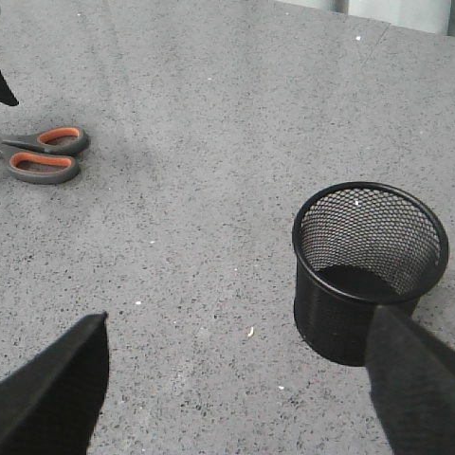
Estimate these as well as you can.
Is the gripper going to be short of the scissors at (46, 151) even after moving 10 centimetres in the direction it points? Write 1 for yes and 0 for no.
1

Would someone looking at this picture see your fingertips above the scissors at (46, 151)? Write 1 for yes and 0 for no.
0

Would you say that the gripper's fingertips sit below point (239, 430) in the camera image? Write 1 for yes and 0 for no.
0

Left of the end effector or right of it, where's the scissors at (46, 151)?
left

